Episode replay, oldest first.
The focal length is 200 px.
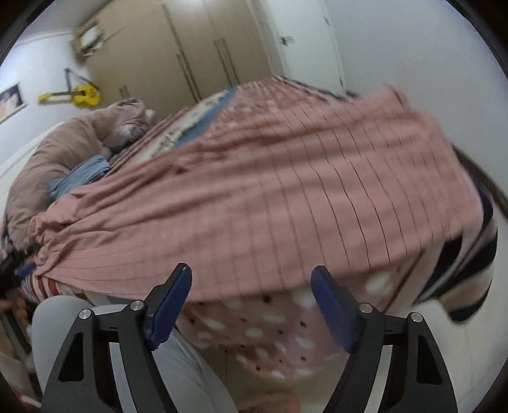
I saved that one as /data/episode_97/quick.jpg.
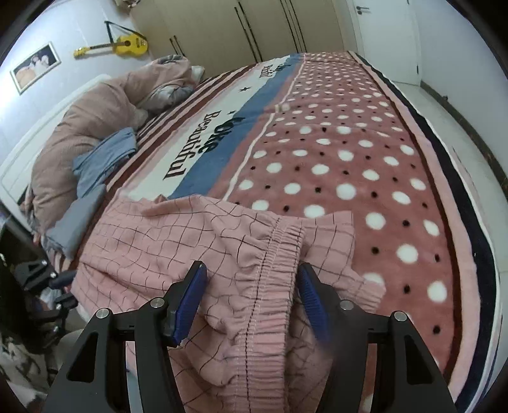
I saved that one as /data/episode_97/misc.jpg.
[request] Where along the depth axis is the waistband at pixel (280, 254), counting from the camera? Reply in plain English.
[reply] I'd estimate 116 mm.
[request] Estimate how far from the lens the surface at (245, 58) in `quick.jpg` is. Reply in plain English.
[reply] I'd estimate 1564 mm.
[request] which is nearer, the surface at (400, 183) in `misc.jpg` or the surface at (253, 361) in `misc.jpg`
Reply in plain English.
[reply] Should be the surface at (253, 361) in `misc.jpg`.
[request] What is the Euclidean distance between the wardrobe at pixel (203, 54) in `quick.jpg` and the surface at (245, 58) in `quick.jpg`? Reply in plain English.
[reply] Best guess: 455 mm.
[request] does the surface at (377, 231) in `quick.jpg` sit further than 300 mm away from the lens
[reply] No.
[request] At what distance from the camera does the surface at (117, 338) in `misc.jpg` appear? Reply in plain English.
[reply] Roughly 56 mm from the viewpoint.
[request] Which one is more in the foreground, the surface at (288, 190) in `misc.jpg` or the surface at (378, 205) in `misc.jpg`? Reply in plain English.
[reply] Going with the surface at (378, 205) in `misc.jpg`.
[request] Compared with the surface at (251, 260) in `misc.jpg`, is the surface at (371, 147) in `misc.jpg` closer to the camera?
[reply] No.
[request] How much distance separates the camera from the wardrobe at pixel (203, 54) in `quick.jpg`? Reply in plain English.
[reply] It's roughly 1503 mm from the lens.
